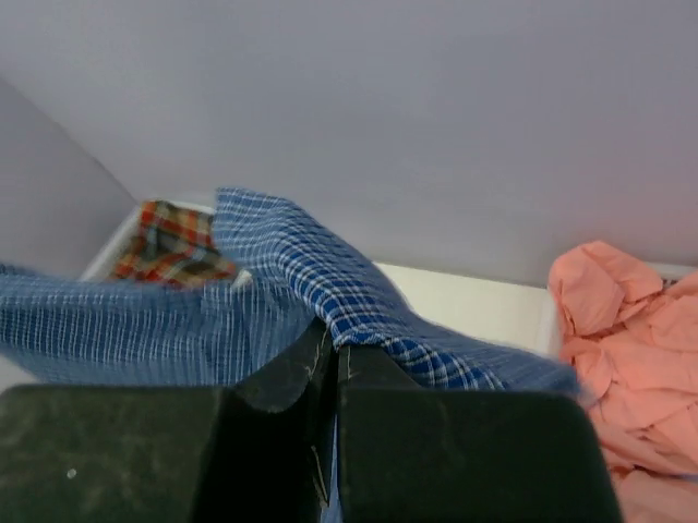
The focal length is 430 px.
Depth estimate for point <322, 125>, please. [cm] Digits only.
50.1
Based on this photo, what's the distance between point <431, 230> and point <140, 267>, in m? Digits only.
0.592
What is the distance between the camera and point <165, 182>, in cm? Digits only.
78.9
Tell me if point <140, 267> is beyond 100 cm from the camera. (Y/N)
N
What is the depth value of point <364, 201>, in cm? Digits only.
60.1
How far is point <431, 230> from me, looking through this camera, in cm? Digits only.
61.2
